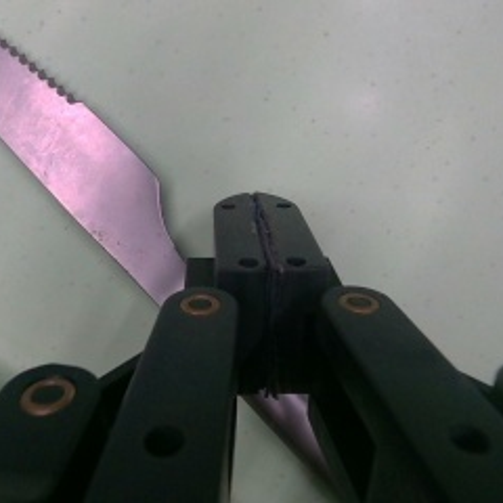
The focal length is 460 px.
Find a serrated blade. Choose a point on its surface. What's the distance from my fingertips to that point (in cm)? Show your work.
Where the fingertips would meet: at (260, 259), depth: about 11.2 cm
Serrated blade: at (101, 183), depth: about 11.3 cm
Ahead = object depth - fingertip depth = 11.3 - 11.2 = 0.1 cm
Right of the fingertips: about -3.9 cm
Down from the fingertips: about -1.9 cm
Distance = sqrt(ahead^2 + right^2 + down^2) = sqrt(0.1^2 + (-3.9)^2 + (-1.9)^2) = 4.3 cm
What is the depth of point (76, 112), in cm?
11.3
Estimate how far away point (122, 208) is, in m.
0.11
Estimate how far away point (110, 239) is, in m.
0.11
